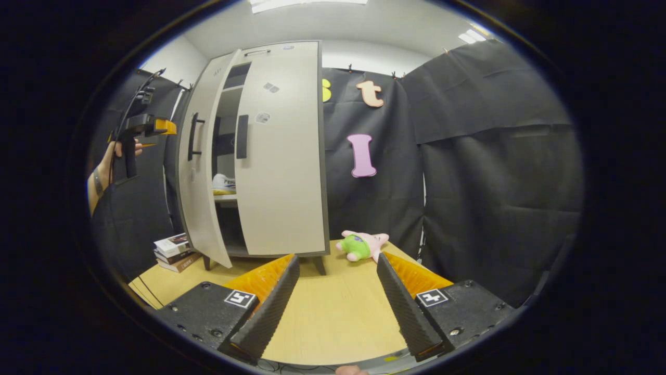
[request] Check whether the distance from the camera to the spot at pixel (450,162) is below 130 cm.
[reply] yes
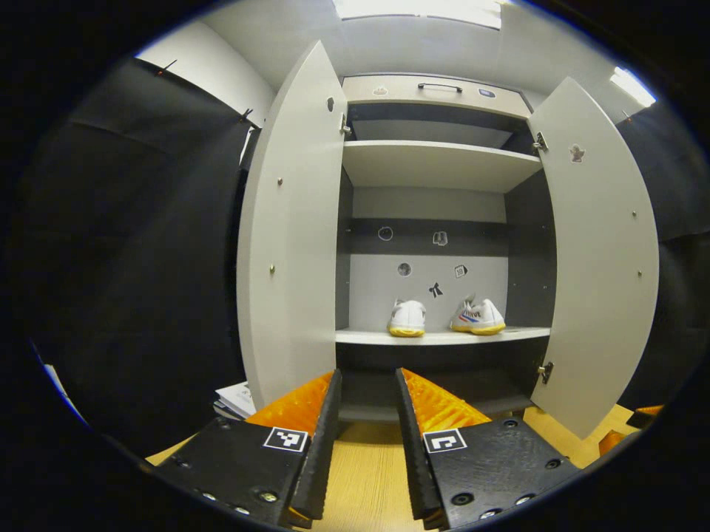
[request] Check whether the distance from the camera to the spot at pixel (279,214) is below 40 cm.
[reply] yes
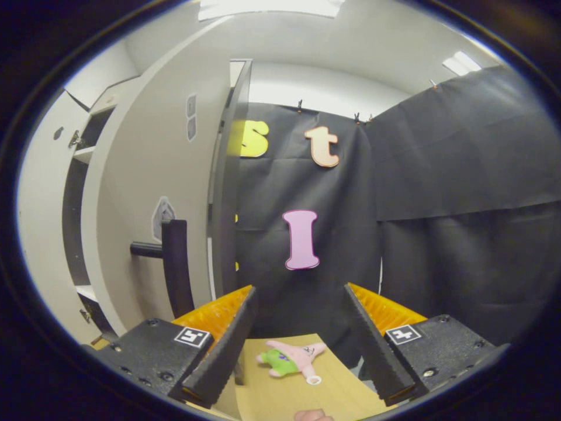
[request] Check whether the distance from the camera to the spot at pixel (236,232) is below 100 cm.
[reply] yes
